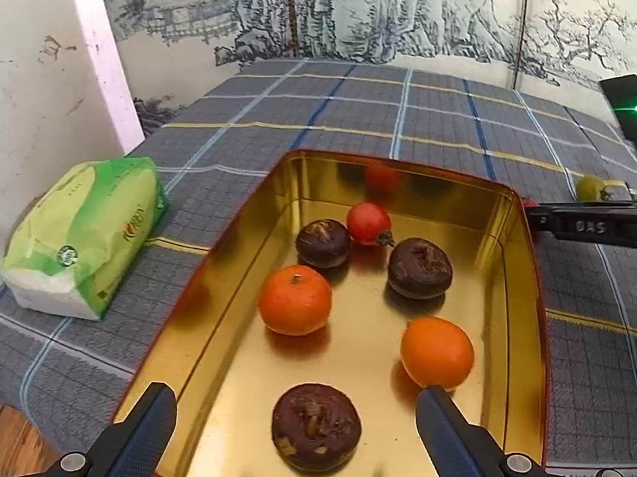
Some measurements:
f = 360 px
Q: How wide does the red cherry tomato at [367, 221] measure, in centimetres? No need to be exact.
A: 3 centimetres
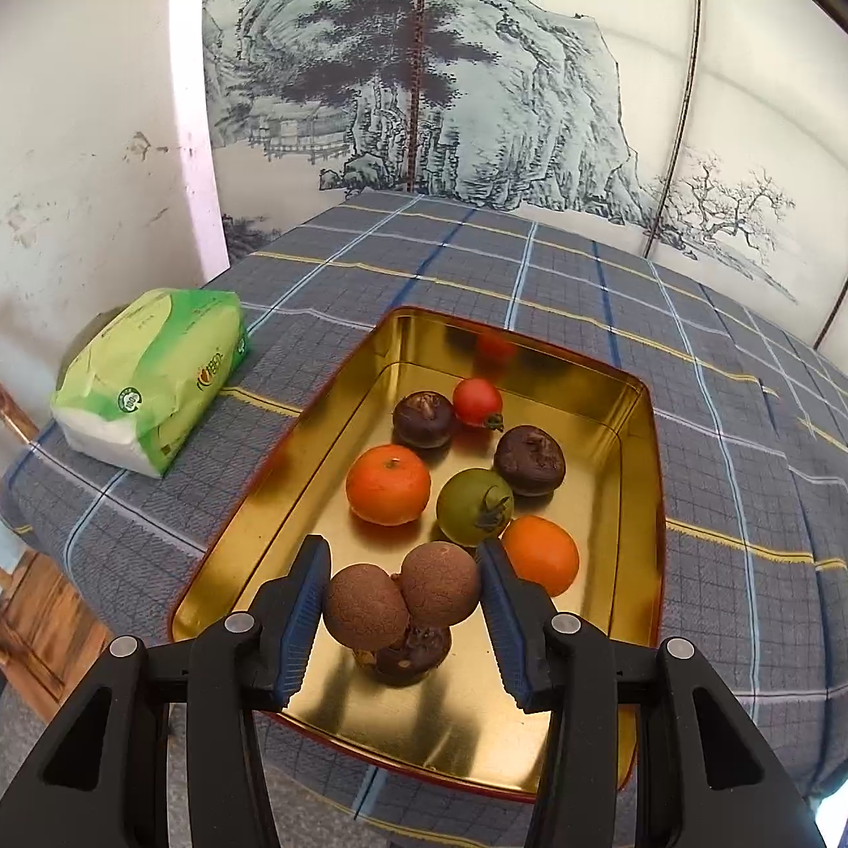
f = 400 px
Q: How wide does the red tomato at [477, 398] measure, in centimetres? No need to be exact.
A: 3 centimetres
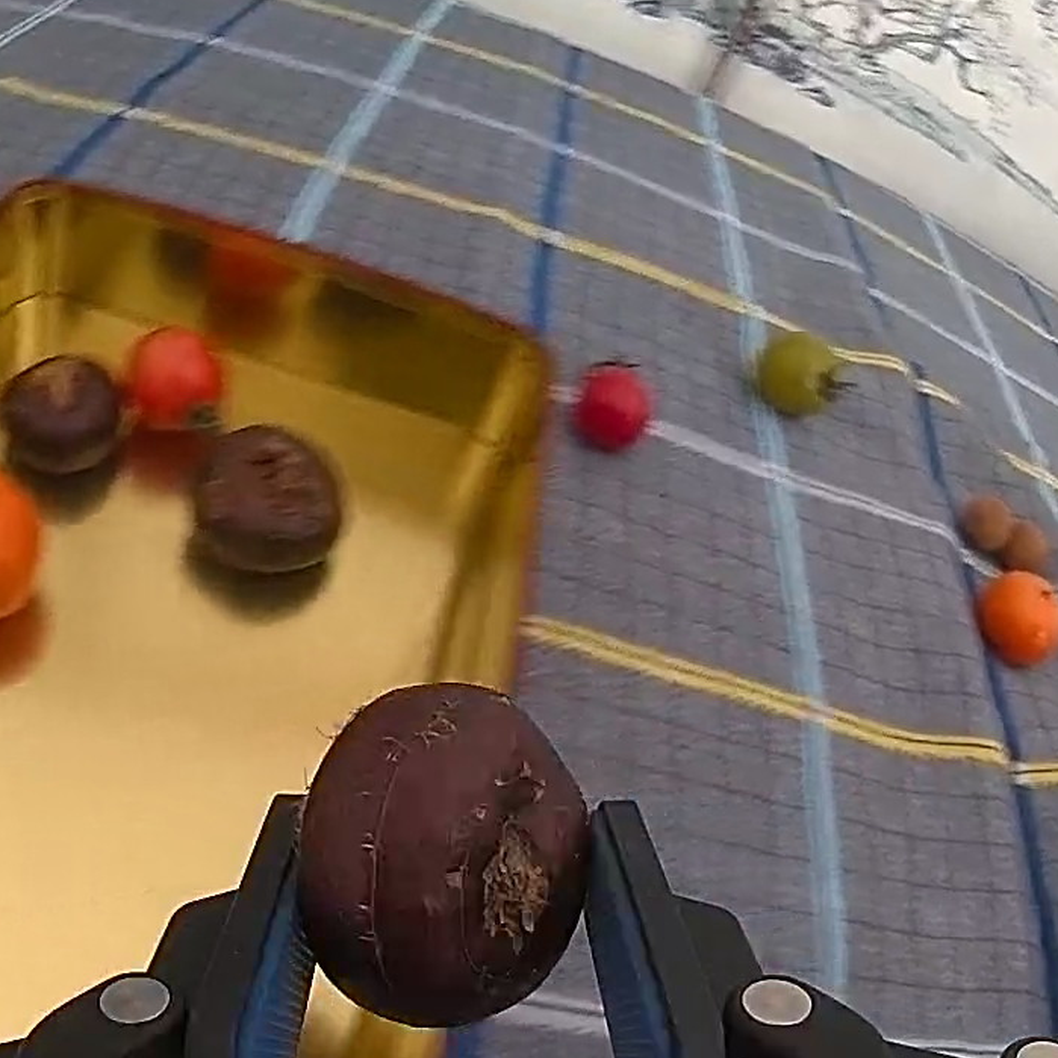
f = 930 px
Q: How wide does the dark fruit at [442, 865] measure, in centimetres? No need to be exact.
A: 3 centimetres
